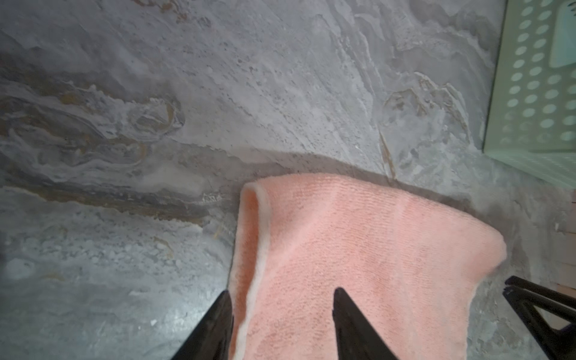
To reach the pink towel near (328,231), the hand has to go right.
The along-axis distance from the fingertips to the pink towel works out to 69 mm.
